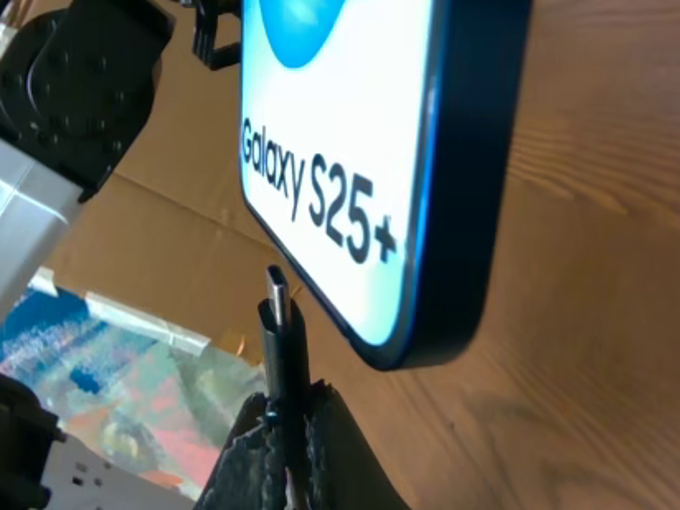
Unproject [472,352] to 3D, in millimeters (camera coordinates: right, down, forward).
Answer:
(133, 99, 568)

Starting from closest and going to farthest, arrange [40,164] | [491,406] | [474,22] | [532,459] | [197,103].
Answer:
[474,22] < [40,164] < [532,459] < [491,406] < [197,103]

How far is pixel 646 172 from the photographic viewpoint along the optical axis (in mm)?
490

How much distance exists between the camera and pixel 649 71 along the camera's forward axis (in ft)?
1.748

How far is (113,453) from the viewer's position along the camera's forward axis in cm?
99.4

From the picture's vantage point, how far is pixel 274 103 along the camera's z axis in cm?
8.3

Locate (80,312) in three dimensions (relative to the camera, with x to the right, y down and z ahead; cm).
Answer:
(-45.4, 10.2, 89.3)

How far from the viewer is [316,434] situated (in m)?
0.075

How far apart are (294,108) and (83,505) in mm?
356

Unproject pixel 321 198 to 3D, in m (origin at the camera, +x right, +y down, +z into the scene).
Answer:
(-0.002, -0.007, 0.064)

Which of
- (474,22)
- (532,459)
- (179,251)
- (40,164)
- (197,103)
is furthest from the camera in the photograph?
(179,251)

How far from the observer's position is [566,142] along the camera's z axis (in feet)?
1.911

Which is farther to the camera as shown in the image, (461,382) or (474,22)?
(461,382)

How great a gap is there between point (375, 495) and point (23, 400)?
352mm

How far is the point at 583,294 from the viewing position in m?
0.491

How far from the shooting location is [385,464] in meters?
0.604

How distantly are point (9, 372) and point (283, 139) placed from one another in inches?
39.66

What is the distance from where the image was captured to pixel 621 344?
1.453 ft

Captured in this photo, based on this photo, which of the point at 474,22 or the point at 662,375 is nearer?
the point at 474,22

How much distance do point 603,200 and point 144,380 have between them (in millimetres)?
814

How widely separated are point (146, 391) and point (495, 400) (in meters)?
0.702

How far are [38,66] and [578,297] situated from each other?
0.454m
